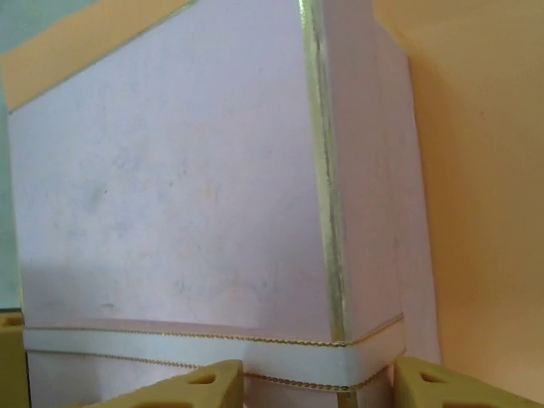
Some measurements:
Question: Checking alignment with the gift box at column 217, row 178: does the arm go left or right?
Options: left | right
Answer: left

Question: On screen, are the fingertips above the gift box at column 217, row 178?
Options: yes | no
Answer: no

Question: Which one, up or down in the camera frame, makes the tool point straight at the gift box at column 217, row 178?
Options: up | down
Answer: up

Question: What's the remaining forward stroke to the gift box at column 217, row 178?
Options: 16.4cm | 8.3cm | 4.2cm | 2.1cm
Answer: 2.1cm

